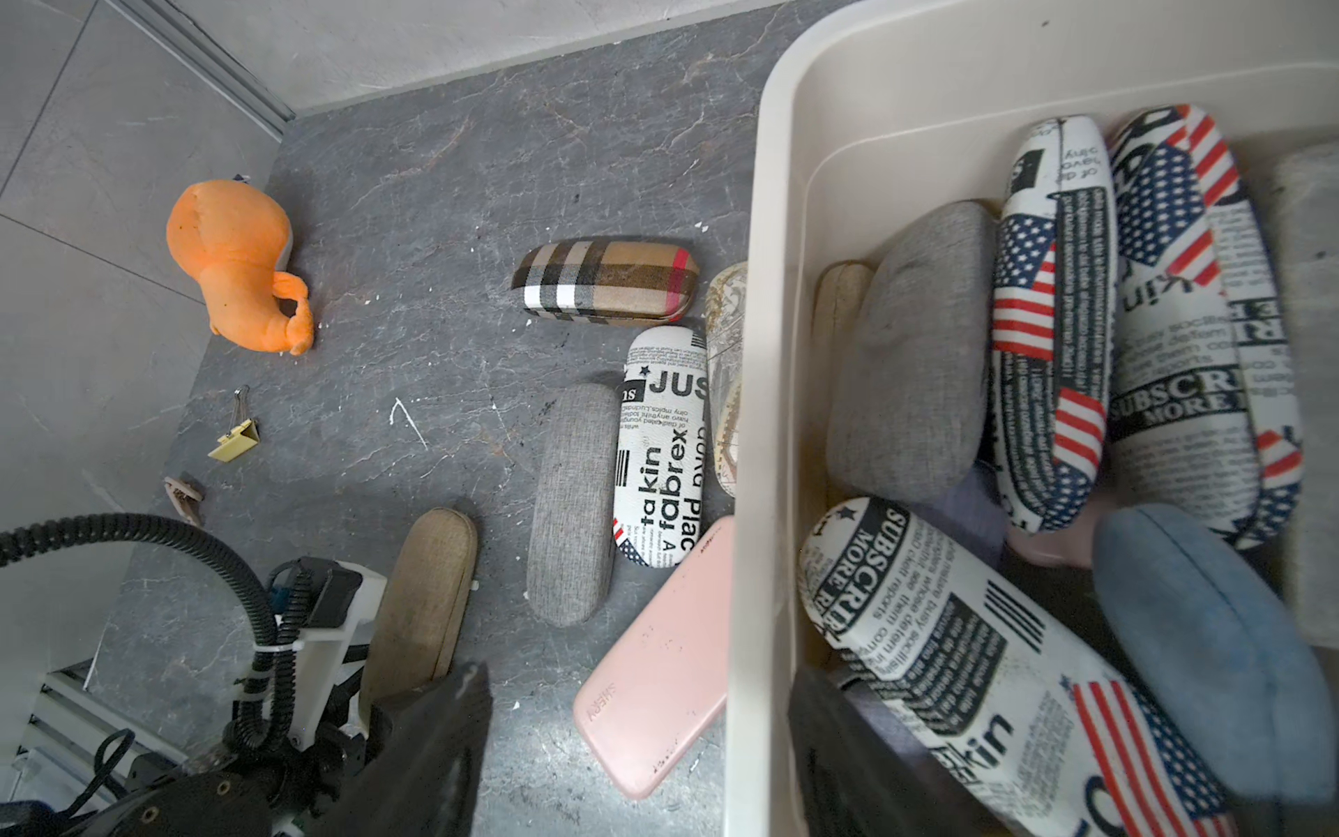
Not the length, the width: how wide is the plaid case at [593, 280]?
a) 64 millimetres b) 30 millimetres
a) 64 millimetres
